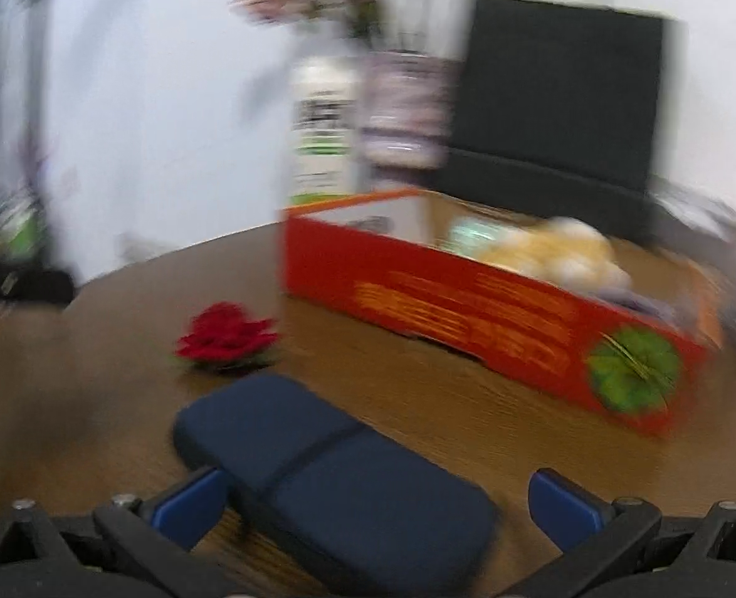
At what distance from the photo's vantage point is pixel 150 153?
100.5 centimetres

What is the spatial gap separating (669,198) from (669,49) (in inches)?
6.32

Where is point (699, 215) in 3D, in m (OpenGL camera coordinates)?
(0.336, 0.098, -0.385)

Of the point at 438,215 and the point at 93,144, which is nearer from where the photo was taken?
the point at 438,215

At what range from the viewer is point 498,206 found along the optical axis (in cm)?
51.1

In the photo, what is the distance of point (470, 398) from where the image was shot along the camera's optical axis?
0.897 ft

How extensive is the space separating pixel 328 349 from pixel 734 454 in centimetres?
29.4

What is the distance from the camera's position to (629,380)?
0.24 meters

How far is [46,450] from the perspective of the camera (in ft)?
0.65

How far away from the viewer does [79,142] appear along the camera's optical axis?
3.897 feet

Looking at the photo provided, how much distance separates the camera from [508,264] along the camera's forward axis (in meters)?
0.33

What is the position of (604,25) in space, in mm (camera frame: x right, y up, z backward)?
(242, 299, -384)

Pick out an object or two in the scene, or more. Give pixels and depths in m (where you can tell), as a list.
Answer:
- rose (226,338): 0.266 m
- dark blue pouch (334,477)

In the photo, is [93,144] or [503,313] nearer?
[503,313]

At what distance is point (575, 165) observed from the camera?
450 mm

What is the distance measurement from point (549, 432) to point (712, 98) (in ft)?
1.63

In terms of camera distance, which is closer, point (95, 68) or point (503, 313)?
point (503, 313)

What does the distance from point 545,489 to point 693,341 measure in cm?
17.2
